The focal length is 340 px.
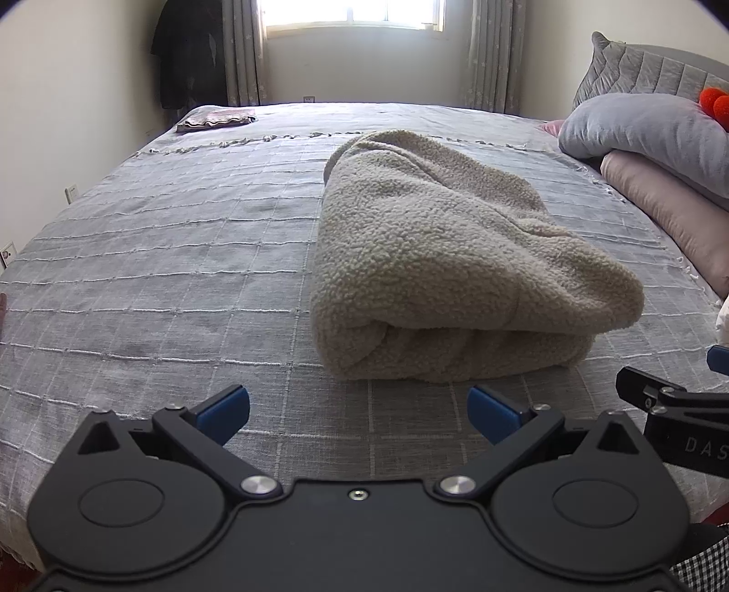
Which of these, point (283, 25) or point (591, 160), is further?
point (283, 25)

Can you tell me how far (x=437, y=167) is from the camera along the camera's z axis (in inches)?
13.59

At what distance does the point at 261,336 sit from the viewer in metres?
0.325

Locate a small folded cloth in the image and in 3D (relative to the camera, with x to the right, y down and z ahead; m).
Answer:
(217, 119), at (-0.540, -0.726, 1.080)

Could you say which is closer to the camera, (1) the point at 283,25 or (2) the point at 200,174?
(2) the point at 200,174

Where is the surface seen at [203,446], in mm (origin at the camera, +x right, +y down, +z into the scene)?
(-38, 35, 73)

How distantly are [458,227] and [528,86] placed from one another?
8.732ft

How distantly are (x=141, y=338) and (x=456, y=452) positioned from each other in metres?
0.332

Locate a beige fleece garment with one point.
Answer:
(438, 255)

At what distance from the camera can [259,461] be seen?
231mm

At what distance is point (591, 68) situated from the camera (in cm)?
112.9

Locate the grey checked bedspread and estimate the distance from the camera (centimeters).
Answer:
(160, 273), 39.9 centimeters

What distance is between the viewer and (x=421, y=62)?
2.000m

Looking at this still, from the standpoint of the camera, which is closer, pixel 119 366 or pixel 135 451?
pixel 135 451

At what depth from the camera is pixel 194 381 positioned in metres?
0.282

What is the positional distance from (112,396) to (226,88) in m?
2.433

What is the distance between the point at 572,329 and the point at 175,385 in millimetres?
340

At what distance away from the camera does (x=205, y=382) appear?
0.926 feet

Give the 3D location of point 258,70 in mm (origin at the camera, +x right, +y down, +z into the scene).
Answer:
(-695, -1677, 1881)

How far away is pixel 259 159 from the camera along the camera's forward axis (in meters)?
0.731
